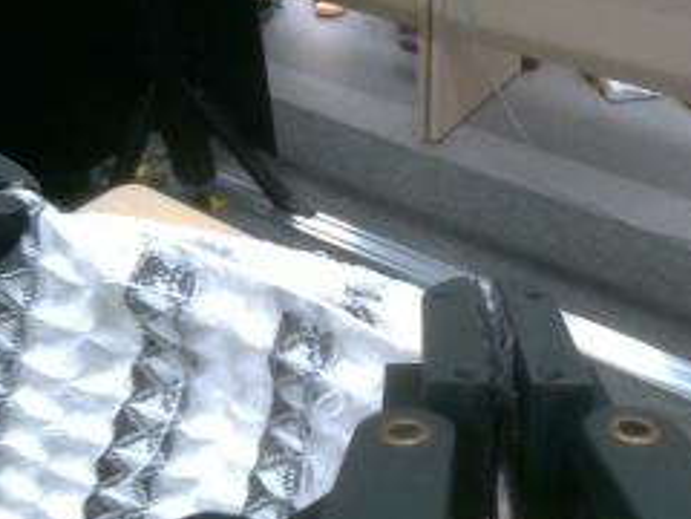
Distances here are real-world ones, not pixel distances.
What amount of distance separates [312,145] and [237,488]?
172.2cm

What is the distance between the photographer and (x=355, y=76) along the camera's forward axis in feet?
6.862

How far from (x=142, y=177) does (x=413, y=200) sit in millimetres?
696

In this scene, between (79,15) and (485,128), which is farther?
(485,128)

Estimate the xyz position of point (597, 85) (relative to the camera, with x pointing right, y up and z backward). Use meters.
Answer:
(0.817, 0.566, -1.967)

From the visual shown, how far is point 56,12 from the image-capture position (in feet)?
4.266

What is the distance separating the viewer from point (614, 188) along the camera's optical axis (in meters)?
1.589

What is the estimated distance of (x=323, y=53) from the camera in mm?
2220

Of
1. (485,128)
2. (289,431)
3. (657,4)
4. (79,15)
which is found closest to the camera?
(289,431)

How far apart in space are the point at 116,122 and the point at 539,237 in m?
1.025

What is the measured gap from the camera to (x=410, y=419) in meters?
0.071

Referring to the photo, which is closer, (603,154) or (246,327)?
(246,327)

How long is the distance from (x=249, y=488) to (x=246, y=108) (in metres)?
1.501

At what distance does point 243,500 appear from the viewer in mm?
125

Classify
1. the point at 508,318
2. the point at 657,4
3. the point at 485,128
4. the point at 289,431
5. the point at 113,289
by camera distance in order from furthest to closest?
1. the point at 485,128
2. the point at 657,4
3. the point at 113,289
4. the point at 289,431
5. the point at 508,318

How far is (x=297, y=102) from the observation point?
78.13 inches

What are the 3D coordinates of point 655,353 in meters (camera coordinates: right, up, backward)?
(0.622, -0.188, -1.189)

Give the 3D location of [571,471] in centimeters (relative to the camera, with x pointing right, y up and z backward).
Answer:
(2.7, -2.6, -7.2)

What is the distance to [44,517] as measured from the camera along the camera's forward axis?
0.420ft

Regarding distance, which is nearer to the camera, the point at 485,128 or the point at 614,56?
the point at 614,56

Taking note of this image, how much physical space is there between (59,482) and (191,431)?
2.6cm

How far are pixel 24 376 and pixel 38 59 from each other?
1349 millimetres

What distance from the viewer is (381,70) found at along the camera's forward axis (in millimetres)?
2105
